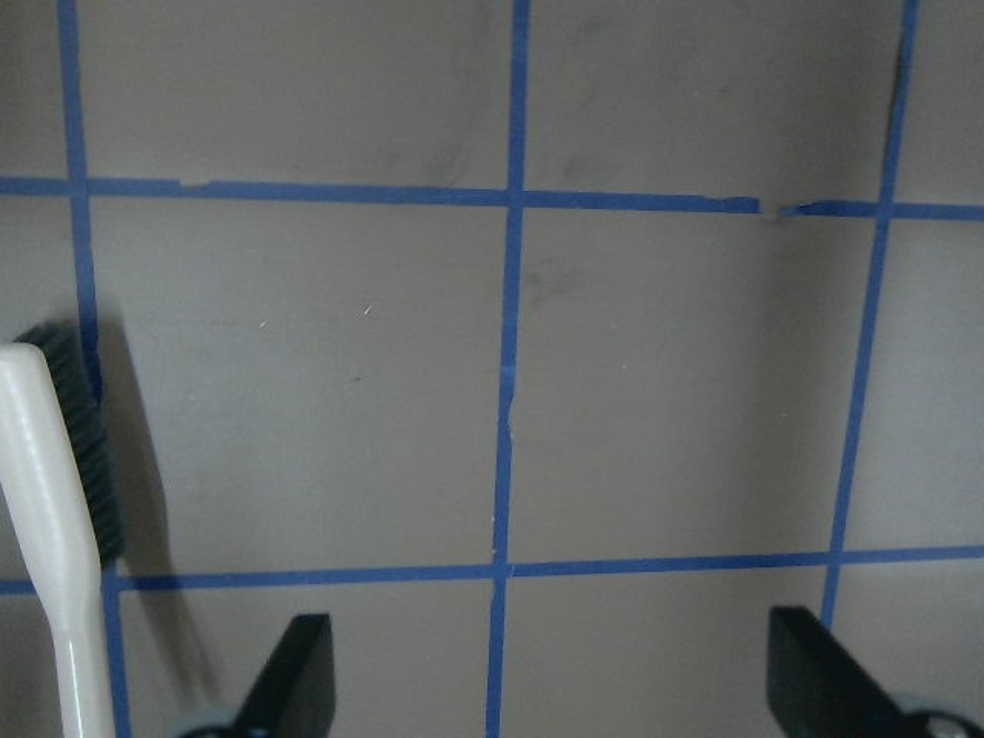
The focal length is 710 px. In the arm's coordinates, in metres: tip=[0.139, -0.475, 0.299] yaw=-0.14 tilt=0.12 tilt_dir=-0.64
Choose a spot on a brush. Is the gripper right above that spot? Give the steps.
Brush: pixel (46, 509)
Spot straight below the gripper: (464, 390)
Gap right in the image ≈ -0.232 m
Gap up in the image ≈ -0.047 m
Image right, in the arm's axes = (cos(yaw), sin(yaw)) = (cos(-0.14), sin(-0.14)) = (0.990, -0.140)
Image up, in the arm's axes = (-sin(yaw), cos(yaw)) = (0.140, 0.990)
Move = gap right · image right + gap up · image up = -0.232 · (0.990, -0.140) + (-0.047) · (0.140, 0.990) = (-0.236, -0.014) m
Target = tip + move = (0.139, -0.475) + (-0.236, -0.014) = (-0.097, -0.489) m
Distance to move = √((-0.236)² + (-0.014)²) = 0.236 m
Lined up (within 0.02 m)? 0.236 ≥ 0.02, so no
